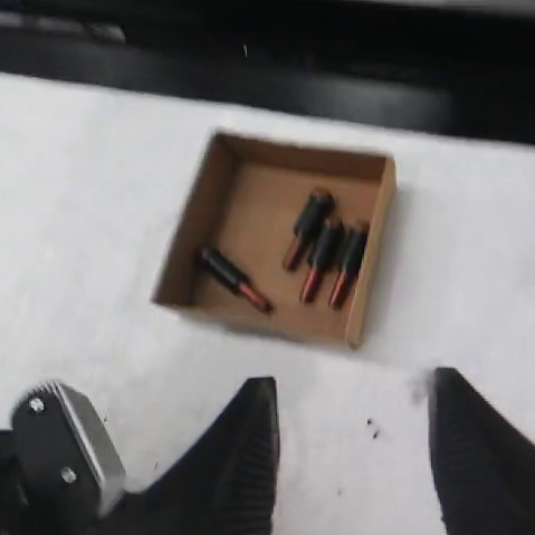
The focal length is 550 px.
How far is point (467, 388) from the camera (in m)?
0.10
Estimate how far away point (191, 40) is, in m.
0.50
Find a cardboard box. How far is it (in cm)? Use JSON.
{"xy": [252, 204], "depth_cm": 43.4}
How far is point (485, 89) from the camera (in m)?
0.44
